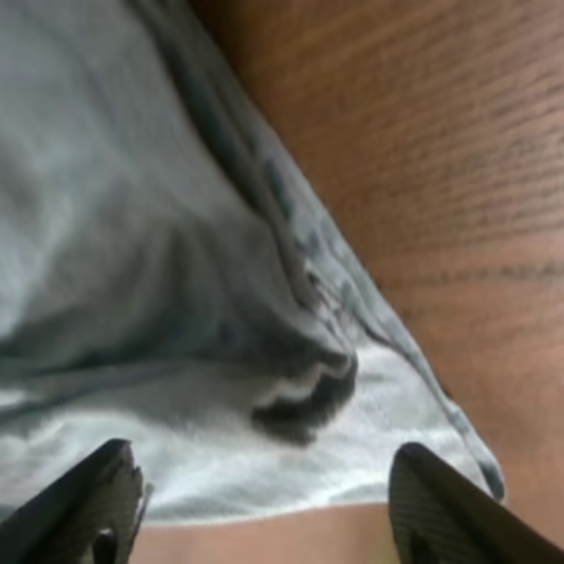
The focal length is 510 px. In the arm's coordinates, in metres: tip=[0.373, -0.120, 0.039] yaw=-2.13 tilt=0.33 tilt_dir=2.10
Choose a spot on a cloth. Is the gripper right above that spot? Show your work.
Cloth: at (66, 276)
Spot straight below the gripper: (292, 295)
Offset right in the image ≈ -0.062 m
Offset up in the image ≈ -0.002 m
Image right, in the arm's axes = (cos(yaw), sin(yaw)) = (cos(-2.13), sin(-2.13)) = (-0.531, -0.848)
Image up, in the arm's axes = (-sin(yaw), cos(yaw)) = (0.848, -0.531)
Move = offset right × image right + offset up × image up = -0.062 × (-0.531, -0.848) + (-0.002) × (0.848, -0.531) = (0.031, 0.054) m
Target = tip + move = (0.373, -0.120) + (0.031, 0.054) = (0.404, -0.066) m
Length of the move = √(0.031² + 0.054²) = 0.062 m
Lined up (within 0.02 m)? 0.062 ≥ 0.02, so no
